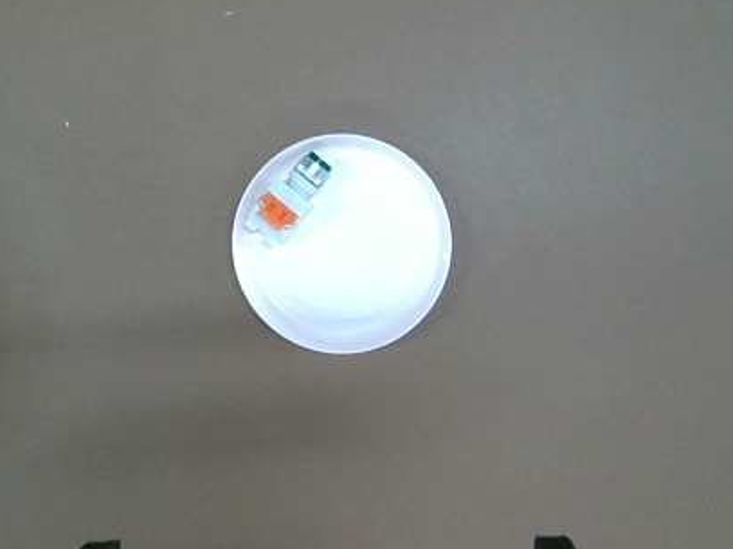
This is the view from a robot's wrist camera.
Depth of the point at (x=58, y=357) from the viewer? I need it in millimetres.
614
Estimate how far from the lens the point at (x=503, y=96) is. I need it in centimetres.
59.1
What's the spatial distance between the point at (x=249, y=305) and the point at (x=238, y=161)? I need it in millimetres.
124
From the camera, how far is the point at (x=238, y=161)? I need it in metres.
0.600
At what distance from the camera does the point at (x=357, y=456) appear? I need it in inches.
24.2
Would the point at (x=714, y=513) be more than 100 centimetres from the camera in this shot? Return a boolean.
False
